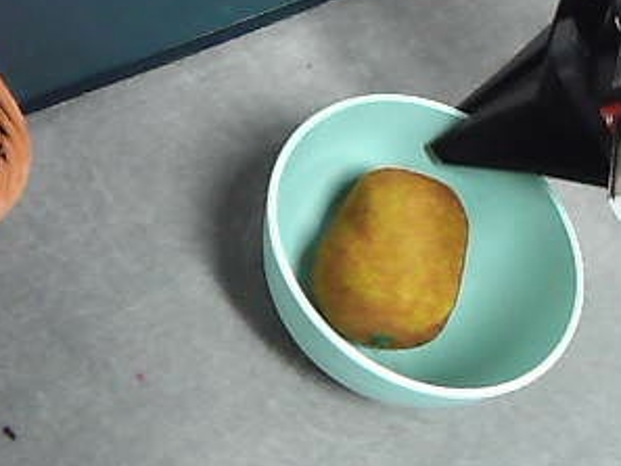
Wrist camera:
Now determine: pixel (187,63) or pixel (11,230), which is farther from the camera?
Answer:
pixel (187,63)
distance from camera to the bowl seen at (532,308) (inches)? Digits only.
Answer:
14.0
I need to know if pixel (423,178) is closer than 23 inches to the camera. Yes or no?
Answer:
yes
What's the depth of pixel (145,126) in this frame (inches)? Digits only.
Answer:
15.0
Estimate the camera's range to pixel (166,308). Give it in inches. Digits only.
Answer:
13.6
